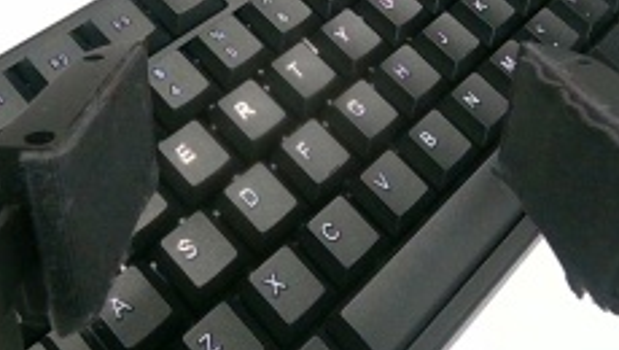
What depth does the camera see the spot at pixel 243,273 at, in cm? Roughly 13.7 centimeters
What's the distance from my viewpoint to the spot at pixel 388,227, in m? Roughly 0.146 meters
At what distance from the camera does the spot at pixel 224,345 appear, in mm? Roughly 126 millimeters
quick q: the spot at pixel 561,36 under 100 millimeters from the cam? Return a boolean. False
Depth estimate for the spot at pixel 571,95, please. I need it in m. Roughly 0.094 meters
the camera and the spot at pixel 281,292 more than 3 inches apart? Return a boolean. True
